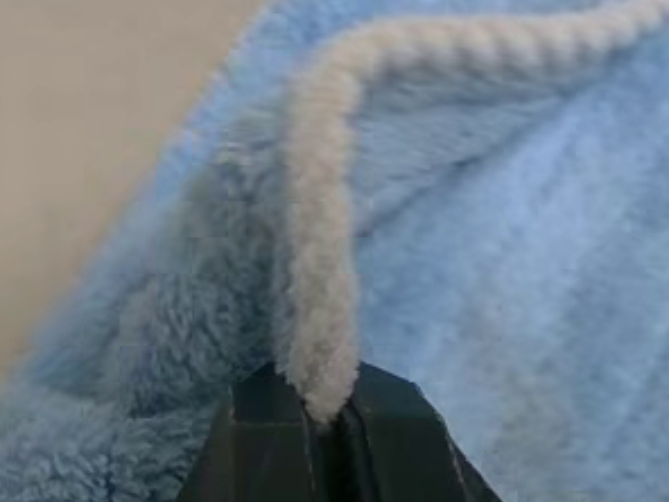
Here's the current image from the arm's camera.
For point (123, 105) and point (505, 439), how much farther from the camera is the first?
4.9 centimeters
Point (44, 195) is how far from the camera?
14.6 centimeters
Which lies at a shorter distance from the camera: point (516, 57) or point (161, 460)?
point (161, 460)
